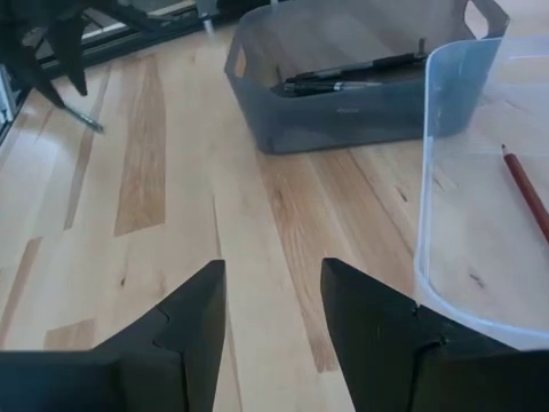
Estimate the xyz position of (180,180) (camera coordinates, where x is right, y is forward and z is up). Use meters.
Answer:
(-0.088, 0.337, 0.024)

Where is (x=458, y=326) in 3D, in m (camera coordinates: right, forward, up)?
(0.032, 0.069, -0.021)

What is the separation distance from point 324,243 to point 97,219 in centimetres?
20.3

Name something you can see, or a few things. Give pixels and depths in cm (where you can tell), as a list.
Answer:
- grey bin (364,85)
- clear tray (512,206)
- red pencil (547,234): 23.5 cm

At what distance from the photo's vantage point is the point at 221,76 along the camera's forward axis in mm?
462

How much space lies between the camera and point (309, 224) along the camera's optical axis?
0.28 meters

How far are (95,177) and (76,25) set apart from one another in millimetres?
153

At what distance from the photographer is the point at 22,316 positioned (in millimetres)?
263

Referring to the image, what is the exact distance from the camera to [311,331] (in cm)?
22.0

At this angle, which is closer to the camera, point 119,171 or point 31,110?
point 119,171

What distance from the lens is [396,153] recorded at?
0.31m

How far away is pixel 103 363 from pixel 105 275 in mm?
271

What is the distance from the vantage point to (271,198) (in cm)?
30.0

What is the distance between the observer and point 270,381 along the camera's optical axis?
20.4cm

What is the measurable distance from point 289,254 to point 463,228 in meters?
0.11

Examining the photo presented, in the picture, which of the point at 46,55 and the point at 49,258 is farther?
the point at 46,55

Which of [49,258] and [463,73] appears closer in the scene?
[463,73]

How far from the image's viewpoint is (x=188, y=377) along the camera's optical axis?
0.06 metres
